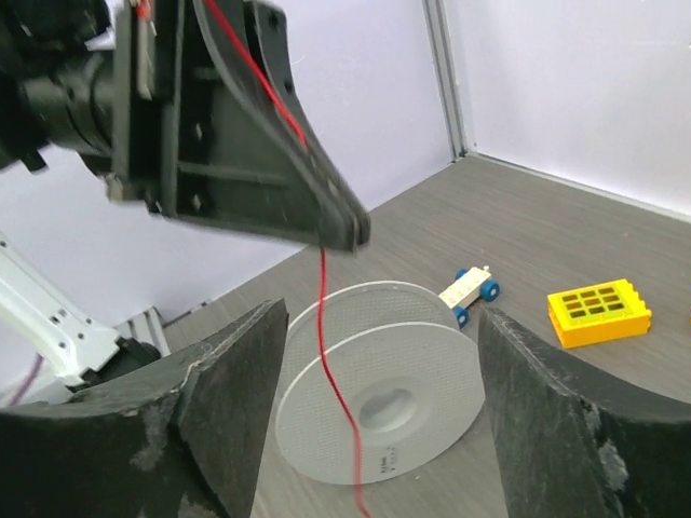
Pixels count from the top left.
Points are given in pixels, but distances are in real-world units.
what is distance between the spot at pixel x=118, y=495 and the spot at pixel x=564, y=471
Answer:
about 67 millimetres
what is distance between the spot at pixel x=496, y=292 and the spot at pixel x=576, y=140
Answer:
about 349 millimetres
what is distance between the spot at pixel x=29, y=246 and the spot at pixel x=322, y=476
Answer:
about 603 millimetres
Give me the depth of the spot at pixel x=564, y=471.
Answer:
about 74 millimetres
